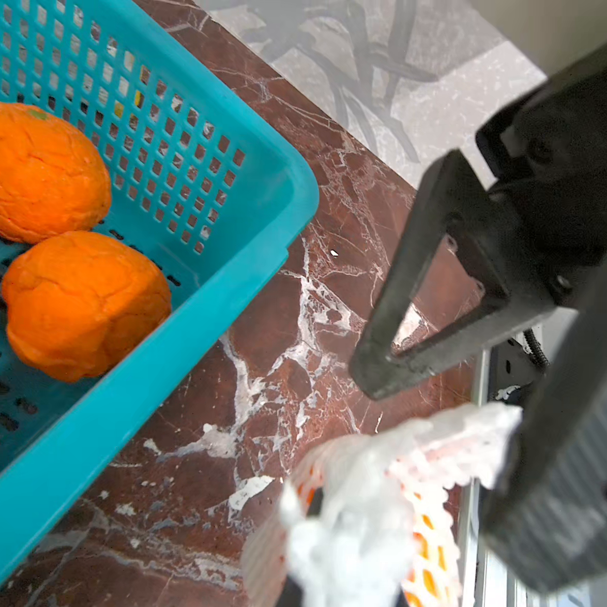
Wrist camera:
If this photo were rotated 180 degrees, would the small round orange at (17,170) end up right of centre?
yes

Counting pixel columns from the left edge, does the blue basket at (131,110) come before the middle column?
yes

